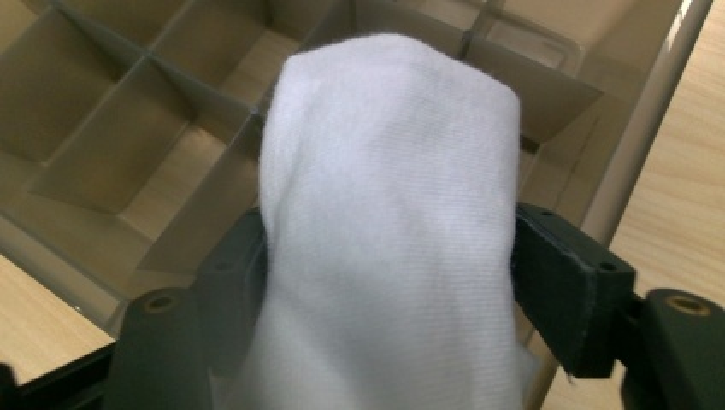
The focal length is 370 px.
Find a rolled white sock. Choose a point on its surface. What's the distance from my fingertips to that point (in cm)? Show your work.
Where the fingertips would meet: pixel (391, 226), depth ~ 11.2 cm
Rolled white sock: pixel (389, 212), depth ~ 7.0 cm
Forward = object depth - fingertip depth = 7.0 - 11.2 = -4.2 cm
Right of the fingertips ~ -0.4 cm
Down from the fingertips ~ -0.5 cm
Total distance = sqrt(forward**2 + right**2 + down**2) = sqrt((-4.2)**2 + (-0.4)**2 + (-0.5)**2) = 4.2 cm
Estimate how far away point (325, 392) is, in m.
0.07
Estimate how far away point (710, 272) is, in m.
0.17
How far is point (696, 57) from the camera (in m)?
0.20
